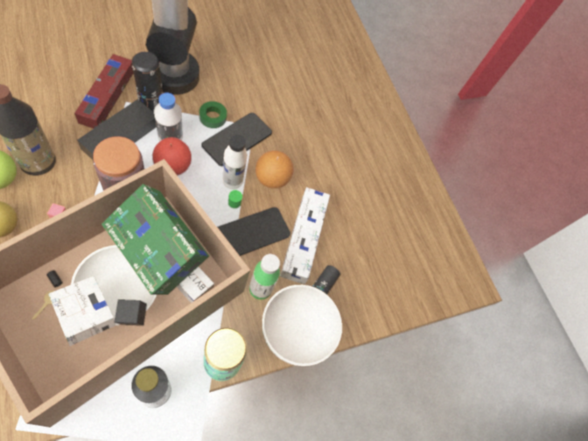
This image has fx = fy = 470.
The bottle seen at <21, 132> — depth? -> 79.8 centimetres.
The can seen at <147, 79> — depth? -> 92.9 centimetres.
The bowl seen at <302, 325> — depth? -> 87.5 centimetres.
